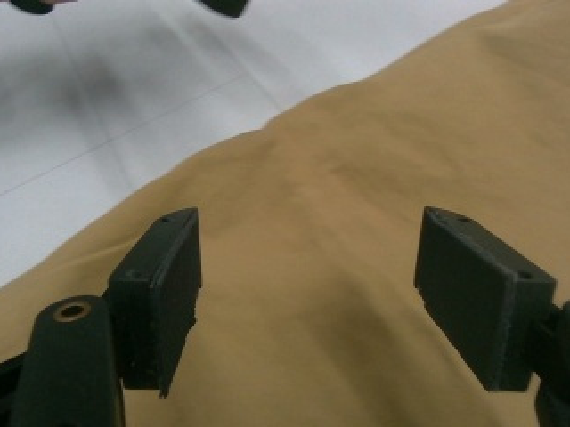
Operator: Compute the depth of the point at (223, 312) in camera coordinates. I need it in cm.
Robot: 15.8 centimeters.
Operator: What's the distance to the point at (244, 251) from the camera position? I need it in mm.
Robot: 171 millimeters.
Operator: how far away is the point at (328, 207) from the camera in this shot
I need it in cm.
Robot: 17.1 centimeters.
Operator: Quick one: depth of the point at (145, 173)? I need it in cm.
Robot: 20.7 centimeters.
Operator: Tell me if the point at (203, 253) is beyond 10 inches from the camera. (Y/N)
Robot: N.
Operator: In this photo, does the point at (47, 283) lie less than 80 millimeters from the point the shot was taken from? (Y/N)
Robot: N.
